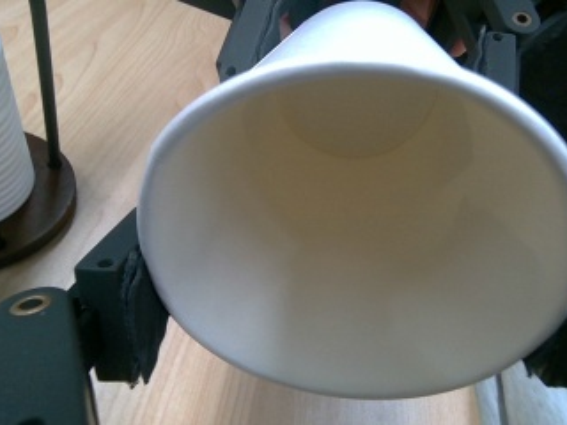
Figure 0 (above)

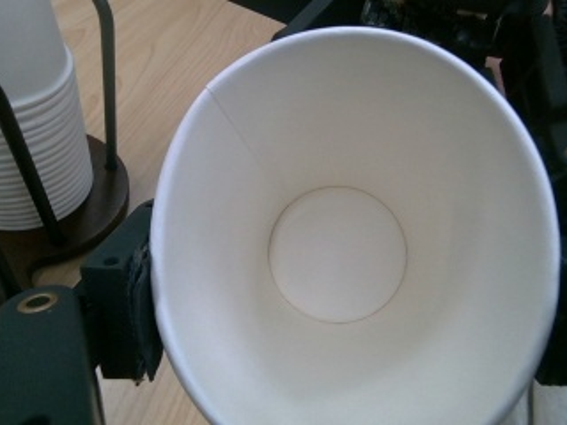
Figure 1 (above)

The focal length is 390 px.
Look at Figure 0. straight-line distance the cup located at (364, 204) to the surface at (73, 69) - 32.4 centimeters.
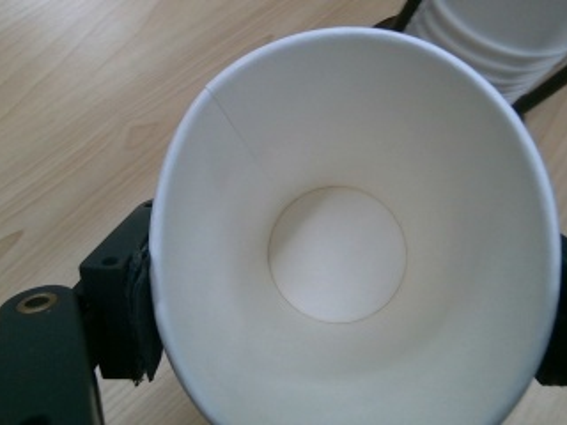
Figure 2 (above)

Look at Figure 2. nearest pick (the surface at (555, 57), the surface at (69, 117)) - The surface at (555, 57).
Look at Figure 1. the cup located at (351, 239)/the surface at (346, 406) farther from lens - The cup located at (351, 239).
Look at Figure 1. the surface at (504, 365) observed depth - 6.6 centimeters.
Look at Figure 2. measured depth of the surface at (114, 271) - 6.6 centimeters.
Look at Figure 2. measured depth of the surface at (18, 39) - 21.6 centimeters.
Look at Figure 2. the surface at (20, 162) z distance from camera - 19.3 centimeters.
